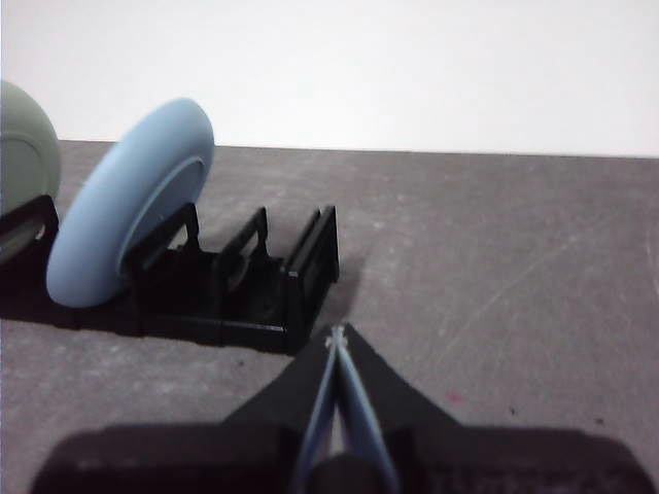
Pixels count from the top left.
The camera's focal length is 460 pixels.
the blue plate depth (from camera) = 31.5 cm.
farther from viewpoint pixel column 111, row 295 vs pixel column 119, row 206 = Pixel column 111, row 295.
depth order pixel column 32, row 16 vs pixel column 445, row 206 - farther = Pixel column 32, row 16.
